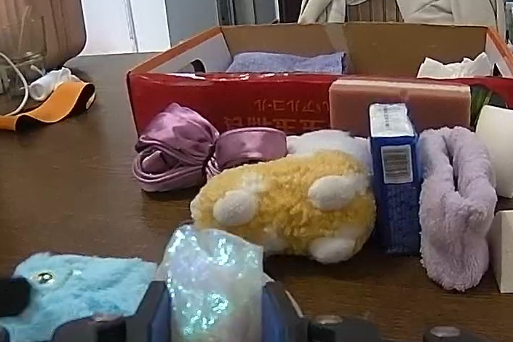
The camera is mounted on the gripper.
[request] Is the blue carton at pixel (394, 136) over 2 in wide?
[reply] no
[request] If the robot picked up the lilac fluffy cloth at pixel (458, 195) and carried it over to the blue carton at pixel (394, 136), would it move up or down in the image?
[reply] up
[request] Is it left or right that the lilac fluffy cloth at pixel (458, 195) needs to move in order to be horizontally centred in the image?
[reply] left
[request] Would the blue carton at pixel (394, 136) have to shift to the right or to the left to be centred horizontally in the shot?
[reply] left
